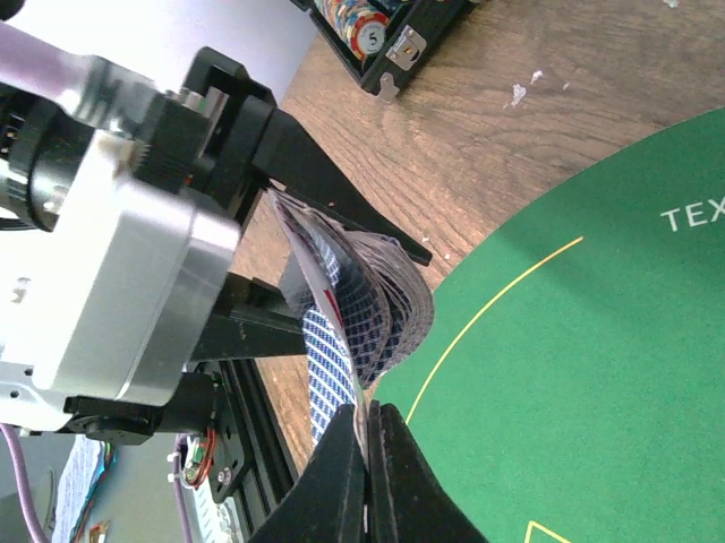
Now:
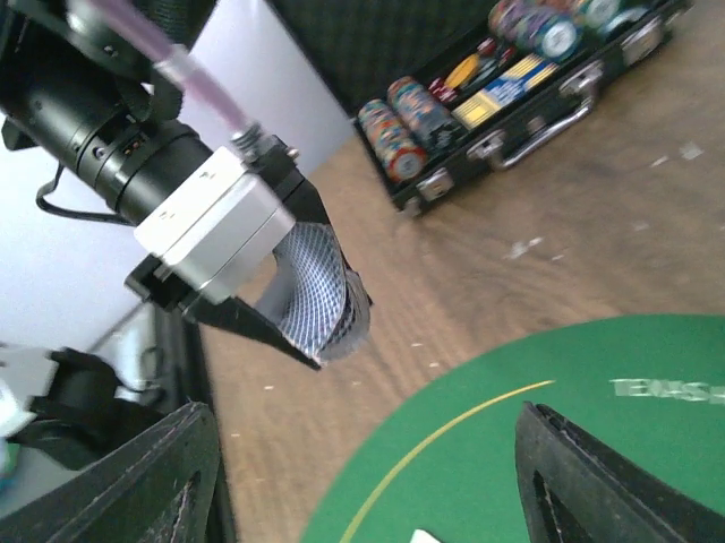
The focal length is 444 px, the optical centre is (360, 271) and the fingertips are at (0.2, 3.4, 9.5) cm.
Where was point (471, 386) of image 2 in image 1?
[493, 268]
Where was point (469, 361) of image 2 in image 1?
[485, 241]
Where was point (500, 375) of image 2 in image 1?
[522, 246]
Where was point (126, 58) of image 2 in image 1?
out of view
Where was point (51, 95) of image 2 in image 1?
out of view
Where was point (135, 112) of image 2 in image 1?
out of view
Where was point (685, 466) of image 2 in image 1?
out of view
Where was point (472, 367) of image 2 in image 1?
[490, 246]
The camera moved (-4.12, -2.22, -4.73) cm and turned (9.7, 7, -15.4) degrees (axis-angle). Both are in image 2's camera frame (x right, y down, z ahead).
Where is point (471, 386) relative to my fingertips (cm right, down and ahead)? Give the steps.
Match in image 1: (493, 268)
Lens distortion: small
Corrected for the turn = (493, 268) rotated by (-9.7, -7, 15.4) degrees = (424, 370)
Parallax in x = 424 − 471 = -47 px
Pixels from centre = 424 − 360 = 64 px
Depth = (focal length × move right − pixels from centre × move ahead) / parallax = (444 × (-4.12) − 64 × (-4.73)) / (-47) = (-1829.28 − (-302.72)) / (-47) = -1526.56 / (-47) = 32.5 cm
Right of the camera = (x − centre x) × depth / focal length = (471 − 360) × 32.5 / 444 = 8.1 cm
Down from the camera = (y − centre y) × depth / focal length = (386 − 271) × 32.5 / 444 = 8.4 cm
From the fingertips = (right, down, depth) − fingertips = (8.1, 8.4, 32.5) − (0.2, 3.4, 9.5) = (7.9, 5.0, 23.0) cm
Would closing now pinch that exact spot? no
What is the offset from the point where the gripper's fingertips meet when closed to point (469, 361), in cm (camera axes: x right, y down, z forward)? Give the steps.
Match in image 1: (485, 241)
Lens distortion: small
Corrected for the turn = (485, 241) rotated by (-9.7, -7, 15.4) degrees = (423, 342)
Parallax in x = 423 − 469 = -46 px
Pixels from centre = 423 − 360 = 63 px
Depth = (focal length × move right − pixels from centre × move ahead) / parallax = (444 × (-4.12) − 63 × (-4.73)) / (-46) = (-1829.28 − (-297.99)) / (-46) = -1531.29 / (-46) = 33.3 cm
Right of the camera = (x − centre x) × depth / focal length = (469 − 360) × 33.3 / 444 = 8.2 cm
Down from the camera = (y − centre y) × depth / focal length = (361 − 271) × 33.3 / 444 = 6.7 cm
From the fingertips = (right, down, depth) − fingertips = (8.2, 6.7, 33.3) − (0.2, 3.4, 9.5) = (8.0, 3.3, 23.8) cm
Would closing now pinch that exact spot? no
